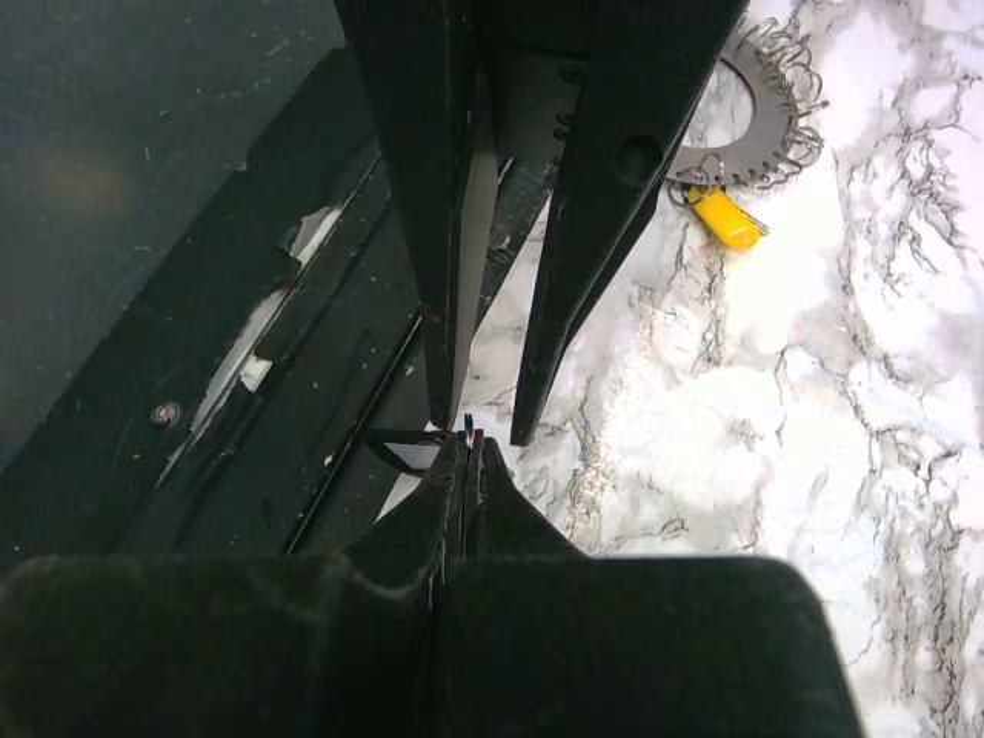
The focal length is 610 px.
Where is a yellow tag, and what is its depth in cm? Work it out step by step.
Position in the image: (726, 219)
Endpoints: (693, 186), (752, 245)
Size in the image = √((752 - 693)² + (245 - 186)²) = 83 px
Real size ≈ 4.8 cm
Depth = focal length · real size / size in the image = 610 · 4.8 / 83 = 35.3 cm
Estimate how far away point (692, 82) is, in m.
0.093
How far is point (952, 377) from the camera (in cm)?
31.9
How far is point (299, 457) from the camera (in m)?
0.272
